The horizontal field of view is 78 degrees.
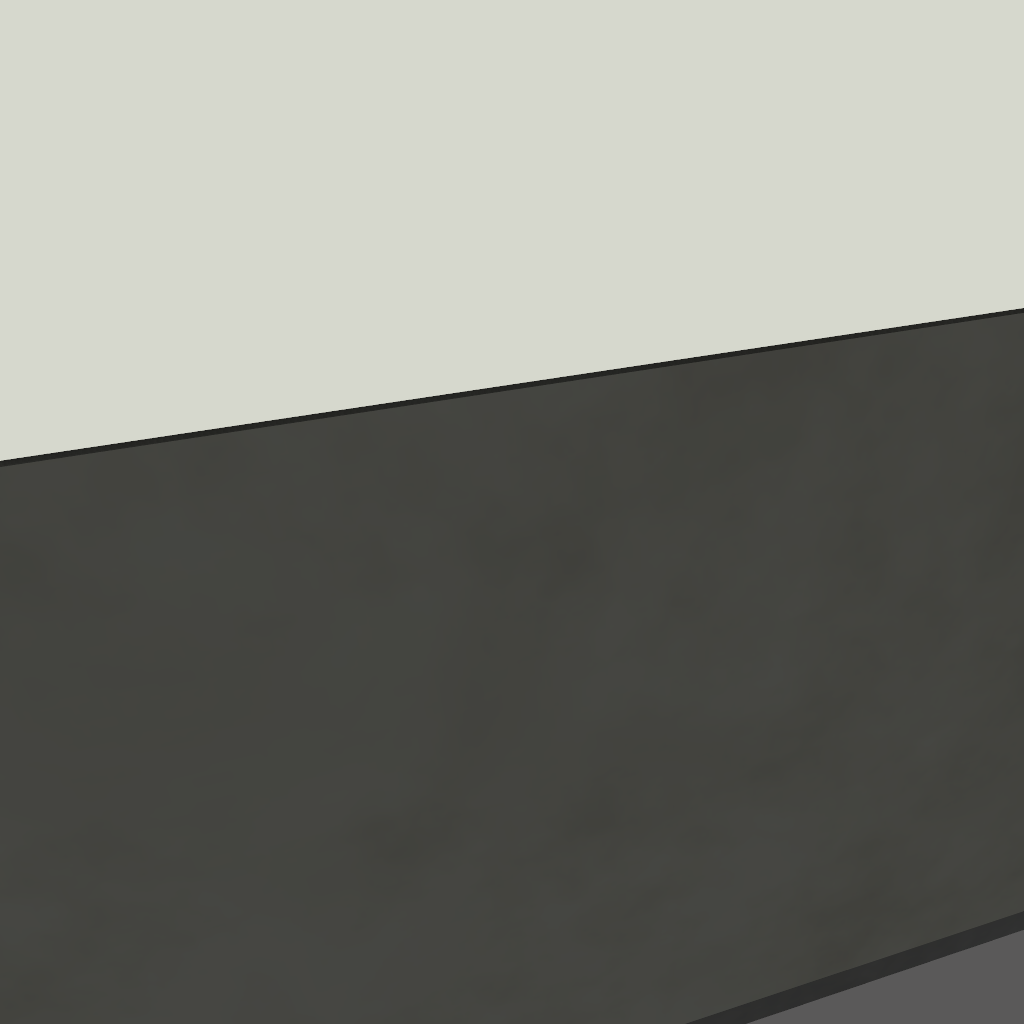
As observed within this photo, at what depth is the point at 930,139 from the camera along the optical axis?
432mm

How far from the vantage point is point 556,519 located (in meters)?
0.469

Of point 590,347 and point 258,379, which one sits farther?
point 590,347

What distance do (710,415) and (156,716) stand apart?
463 millimetres

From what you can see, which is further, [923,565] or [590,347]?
[923,565]

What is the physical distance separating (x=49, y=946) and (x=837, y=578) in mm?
740

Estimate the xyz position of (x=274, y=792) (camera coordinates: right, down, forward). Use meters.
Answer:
(-0.194, 0.229, 0.513)

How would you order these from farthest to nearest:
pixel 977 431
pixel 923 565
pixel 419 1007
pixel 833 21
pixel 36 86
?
pixel 419 1007 → pixel 923 565 → pixel 977 431 → pixel 833 21 → pixel 36 86

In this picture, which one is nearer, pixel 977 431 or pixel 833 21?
pixel 833 21

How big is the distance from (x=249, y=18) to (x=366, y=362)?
0.603ft

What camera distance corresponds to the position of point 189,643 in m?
0.444

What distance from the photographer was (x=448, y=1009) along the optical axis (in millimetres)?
684

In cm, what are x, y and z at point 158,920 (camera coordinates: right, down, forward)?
(-30.3, 35.1, 54.1)

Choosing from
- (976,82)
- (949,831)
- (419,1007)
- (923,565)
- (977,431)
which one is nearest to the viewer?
(976,82)

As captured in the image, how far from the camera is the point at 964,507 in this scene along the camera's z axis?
0.556m

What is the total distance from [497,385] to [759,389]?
194 mm

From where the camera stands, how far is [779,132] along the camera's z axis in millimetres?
408

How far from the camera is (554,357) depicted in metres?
0.435

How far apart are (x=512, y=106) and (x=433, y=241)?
0.088 meters

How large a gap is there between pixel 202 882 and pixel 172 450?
1.262ft

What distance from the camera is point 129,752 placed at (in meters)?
0.468

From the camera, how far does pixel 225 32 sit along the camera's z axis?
32.7 centimetres

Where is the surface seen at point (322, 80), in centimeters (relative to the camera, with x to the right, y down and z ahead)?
(-10.4, -23.6, 34.4)
